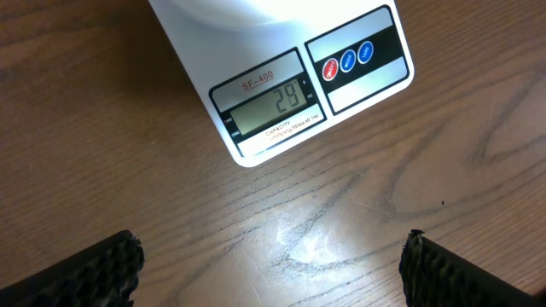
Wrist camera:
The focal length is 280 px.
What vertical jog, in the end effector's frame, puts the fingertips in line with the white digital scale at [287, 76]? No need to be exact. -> 4 centimeters up
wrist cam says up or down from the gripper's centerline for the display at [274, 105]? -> Up
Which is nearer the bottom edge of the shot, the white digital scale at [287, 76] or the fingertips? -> The fingertips
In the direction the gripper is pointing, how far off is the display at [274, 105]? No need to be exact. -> 12 centimeters
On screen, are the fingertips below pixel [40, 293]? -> No
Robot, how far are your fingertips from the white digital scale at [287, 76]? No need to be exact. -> 13 centimeters
